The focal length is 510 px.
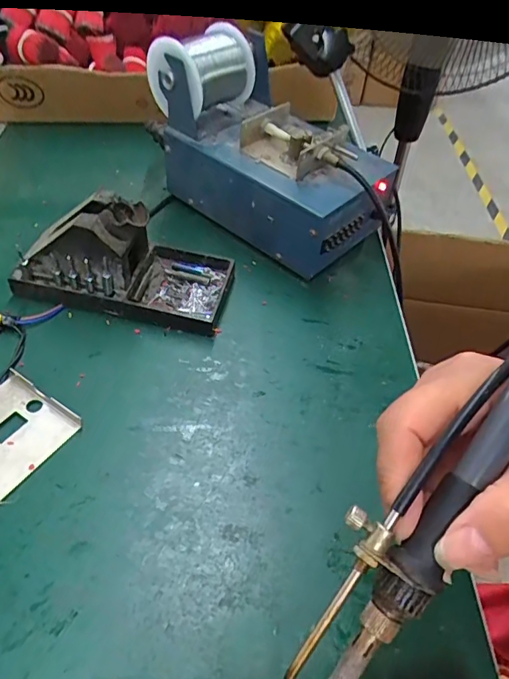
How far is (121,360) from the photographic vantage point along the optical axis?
37.2cm

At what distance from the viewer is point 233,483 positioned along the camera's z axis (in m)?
0.311

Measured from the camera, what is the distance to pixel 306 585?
27.5 cm

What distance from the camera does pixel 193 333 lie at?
0.392 m

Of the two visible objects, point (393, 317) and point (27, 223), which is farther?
point (27, 223)

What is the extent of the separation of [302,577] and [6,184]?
0.469m

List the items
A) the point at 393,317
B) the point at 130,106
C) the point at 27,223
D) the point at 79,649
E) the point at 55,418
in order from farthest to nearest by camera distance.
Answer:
the point at 130,106
the point at 27,223
the point at 393,317
the point at 55,418
the point at 79,649

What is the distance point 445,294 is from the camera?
3.094 feet

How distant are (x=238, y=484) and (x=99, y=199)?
0.236 meters

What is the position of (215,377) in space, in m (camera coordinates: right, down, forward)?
(-0.028, 0.027, 0.367)

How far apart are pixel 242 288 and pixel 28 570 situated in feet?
0.848

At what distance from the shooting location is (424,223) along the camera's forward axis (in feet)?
8.152

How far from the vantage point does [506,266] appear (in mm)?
857

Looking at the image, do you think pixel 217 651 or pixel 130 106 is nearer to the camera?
pixel 217 651

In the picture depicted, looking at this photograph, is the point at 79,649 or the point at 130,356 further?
the point at 130,356

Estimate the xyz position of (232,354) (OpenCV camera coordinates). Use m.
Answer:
(-0.016, 0.011, 0.384)

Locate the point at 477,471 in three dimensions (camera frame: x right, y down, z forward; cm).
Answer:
(8.0, 4.8, 18.3)

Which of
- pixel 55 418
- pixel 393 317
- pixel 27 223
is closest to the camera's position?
pixel 55 418

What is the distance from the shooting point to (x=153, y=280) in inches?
16.68

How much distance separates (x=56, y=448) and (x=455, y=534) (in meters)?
0.241

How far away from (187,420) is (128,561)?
0.095 metres

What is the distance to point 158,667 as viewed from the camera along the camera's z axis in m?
0.244

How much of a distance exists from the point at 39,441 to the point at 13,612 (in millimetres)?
98
